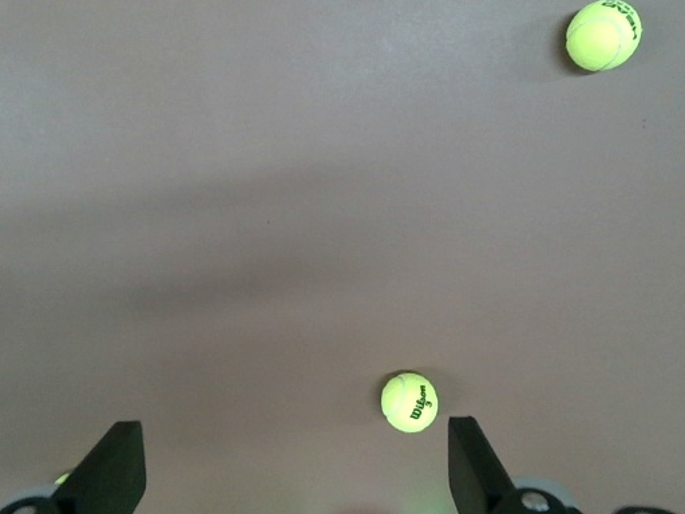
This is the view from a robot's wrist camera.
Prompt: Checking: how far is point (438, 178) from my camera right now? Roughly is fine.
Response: 58 cm

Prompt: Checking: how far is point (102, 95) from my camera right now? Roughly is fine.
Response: 56 cm

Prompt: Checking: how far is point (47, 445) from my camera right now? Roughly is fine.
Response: 70 cm

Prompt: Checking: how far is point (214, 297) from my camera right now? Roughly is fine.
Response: 63 cm

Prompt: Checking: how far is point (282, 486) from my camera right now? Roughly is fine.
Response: 71 cm

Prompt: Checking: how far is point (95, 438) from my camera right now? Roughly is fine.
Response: 69 cm

